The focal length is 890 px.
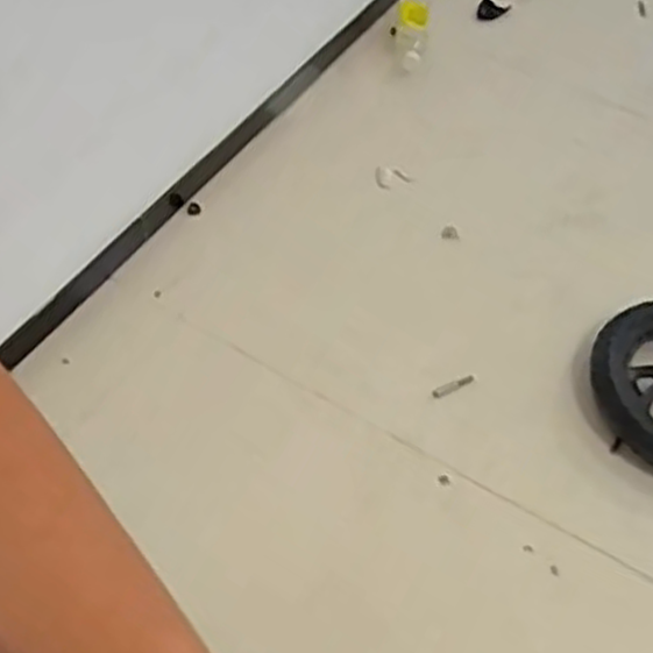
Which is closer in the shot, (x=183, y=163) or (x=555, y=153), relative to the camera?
(x=183, y=163)

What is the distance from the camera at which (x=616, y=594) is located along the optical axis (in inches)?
40.79

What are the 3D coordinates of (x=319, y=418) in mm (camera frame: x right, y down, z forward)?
(-9, 119, 1159)

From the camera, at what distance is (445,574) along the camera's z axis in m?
1.07

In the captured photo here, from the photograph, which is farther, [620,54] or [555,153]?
[620,54]

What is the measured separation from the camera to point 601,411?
45.67 inches

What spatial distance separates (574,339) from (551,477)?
0.696ft

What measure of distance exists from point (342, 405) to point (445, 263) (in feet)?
0.99

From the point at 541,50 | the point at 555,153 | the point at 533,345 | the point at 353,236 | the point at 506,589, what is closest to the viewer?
the point at 506,589

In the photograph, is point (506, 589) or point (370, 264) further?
point (370, 264)

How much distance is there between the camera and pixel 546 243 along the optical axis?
1373 mm

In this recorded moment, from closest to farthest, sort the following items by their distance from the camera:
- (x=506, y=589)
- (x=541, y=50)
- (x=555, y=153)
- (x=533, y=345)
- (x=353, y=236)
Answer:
(x=506, y=589), (x=533, y=345), (x=353, y=236), (x=555, y=153), (x=541, y=50)

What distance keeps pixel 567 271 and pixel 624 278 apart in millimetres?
85

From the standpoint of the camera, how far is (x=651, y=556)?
41.23 inches

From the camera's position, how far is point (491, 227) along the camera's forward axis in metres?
1.37

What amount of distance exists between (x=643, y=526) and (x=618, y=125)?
807 mm

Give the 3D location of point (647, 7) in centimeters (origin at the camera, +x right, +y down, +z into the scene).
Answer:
(65.3, -64.9, 180.0)

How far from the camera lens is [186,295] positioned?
49.48 inches

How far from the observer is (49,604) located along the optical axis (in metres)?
0.30

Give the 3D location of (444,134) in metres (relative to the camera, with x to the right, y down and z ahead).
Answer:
(0.203, -0.332, 1.532)

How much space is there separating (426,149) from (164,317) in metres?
0.54

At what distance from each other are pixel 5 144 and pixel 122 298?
0.29 meters

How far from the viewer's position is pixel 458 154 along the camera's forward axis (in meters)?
1.49
